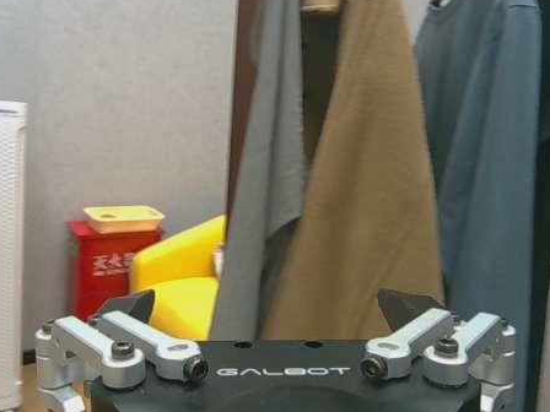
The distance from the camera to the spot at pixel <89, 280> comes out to 1.50 meters.
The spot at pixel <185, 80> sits 1.58 meters from the camera.
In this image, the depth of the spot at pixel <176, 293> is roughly 1.48 meters.
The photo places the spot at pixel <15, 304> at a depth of 1.27 meters.
